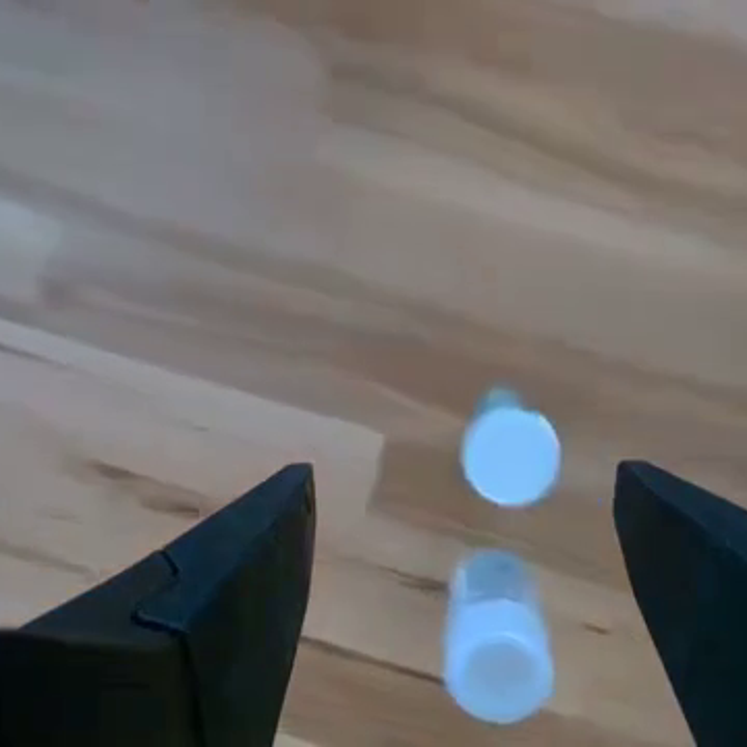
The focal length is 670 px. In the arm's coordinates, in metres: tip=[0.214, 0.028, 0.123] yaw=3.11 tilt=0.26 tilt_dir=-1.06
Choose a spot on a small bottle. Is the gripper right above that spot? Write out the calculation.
Small bottle: at (496, 640)
Spot straight below the gripper: (492, 373)
Gap right in the image ≈ 0.004 m
Gap up in the image ≈ -0.071 m
Image right, in the arm's axes = (cos(yaw), sin(yaw)) = (cos(3.11), sin(3.11)) = (-1.000, 0.032)
Image up, in the arm's axes = (-sin(yaw), cos(yaw)) = (-0.032, -1.000)
Move = gap right × image right + gap up × image up = 0.004 × (-1.000, 0.032) + (-0.071) × (-0.032, -1.000) = (-0.002, 0.071) m
Goal = tip + move = (0.214, 0.028) + (-0.002, 0.071) = (0.212, 0.099) m
Length of the move = √((-0.002)² + 0.071²) = 0.071 m
Lined up (within 0.02 m)? 0.071 ≥ 0.02, so no
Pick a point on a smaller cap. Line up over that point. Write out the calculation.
Smaller cap: at (511, 443)
Spot straight below the gripper: (492, 373)
Gap right in the image ≈ 0.006 m
Gap up in the image ≈ -0.011 m
Image right, in the arm's axes = (cos(yaw), sin(yaw)) = (cos(3.11), sin(3.11)) = (-1.000, 0.032)
Image up, in the arm's axes = (-sin(yaw), cos(yaw)) = (-0.032, -1.000)
Move = gap right × image right + gap up × image up = 0.006 × (-1.000, 0.032) + (-0.011) × (-0.032, -1.000) = (-0.006, 0.011) m
Goal = tip + move = (0.214, 0.028) + (-0.006, 0.011) = (0.208, 0.039) m
Length of the move = √((-0.006)² + 0.011²) = 0.013 m
Lined up before the move (within 0.02 m)? 0.013 < 0.02, so yes
